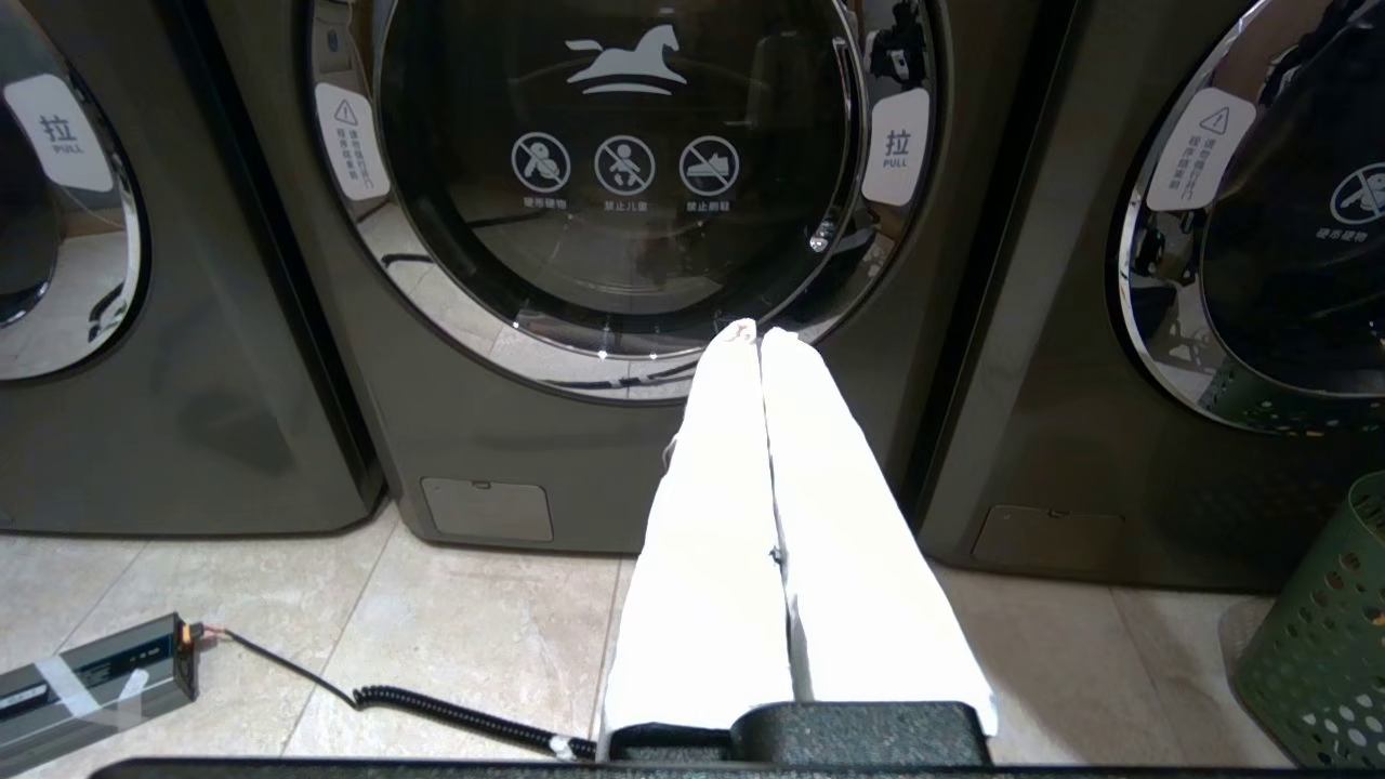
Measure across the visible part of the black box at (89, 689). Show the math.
Real span ~ 11.1 cm
Edges: (74, 648), (107, 736)
Span in the image = sqrt((107 - 74)**2 + (736 - 648)**2) = 94 px
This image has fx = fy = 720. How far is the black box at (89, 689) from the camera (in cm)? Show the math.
Distance from the camera = focal length * real span / span in the image = 720 * 11.1 / 94 = 85.0 cm
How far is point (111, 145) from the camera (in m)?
0.634
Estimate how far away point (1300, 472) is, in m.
0.791
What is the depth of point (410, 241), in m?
0.671
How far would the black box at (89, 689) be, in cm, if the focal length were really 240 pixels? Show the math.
Distance from the camera = focal length * real span / span in the image = 240 * 11.1 / 94 = 28.3 cm
